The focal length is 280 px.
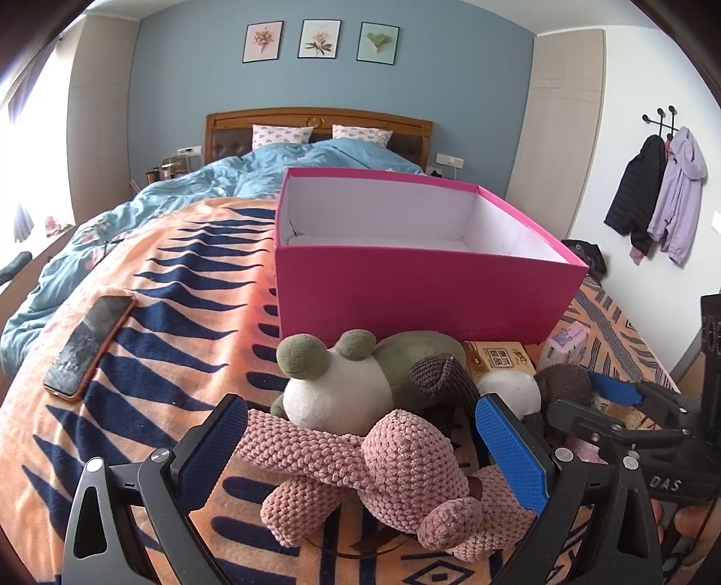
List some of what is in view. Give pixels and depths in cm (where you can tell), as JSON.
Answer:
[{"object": "phone", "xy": [91, 346]}, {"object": "open pink box", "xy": [419, 293], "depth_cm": 18.8}, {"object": "pink knitted toy", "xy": [384, 468], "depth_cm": 10.5}, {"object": "tan carton", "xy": [496, 361], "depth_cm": 21.4}]

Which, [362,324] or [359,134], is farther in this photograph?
[359,134]

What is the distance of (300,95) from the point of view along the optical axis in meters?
1.584

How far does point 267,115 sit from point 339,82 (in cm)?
60.5

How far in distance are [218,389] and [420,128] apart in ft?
7.436

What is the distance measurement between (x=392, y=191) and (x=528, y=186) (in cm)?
218.1

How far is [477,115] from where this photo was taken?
1.698 meters

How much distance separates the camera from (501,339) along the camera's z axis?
252mm

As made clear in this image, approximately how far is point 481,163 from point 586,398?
2.473 metres

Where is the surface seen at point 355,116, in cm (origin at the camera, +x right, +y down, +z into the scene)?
(-5.3, -151.7, 168.9)

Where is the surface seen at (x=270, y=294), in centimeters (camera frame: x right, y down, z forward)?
(-9.7, -2.4, 28.1)

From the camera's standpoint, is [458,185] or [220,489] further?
[458,185]

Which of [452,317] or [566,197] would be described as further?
[566,197]

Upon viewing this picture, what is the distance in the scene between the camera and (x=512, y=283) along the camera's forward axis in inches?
7.88

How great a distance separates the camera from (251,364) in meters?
0.209

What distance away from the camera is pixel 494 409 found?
0.094 meters

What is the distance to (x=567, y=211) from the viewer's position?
4.748ft

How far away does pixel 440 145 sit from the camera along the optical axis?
1.892 m
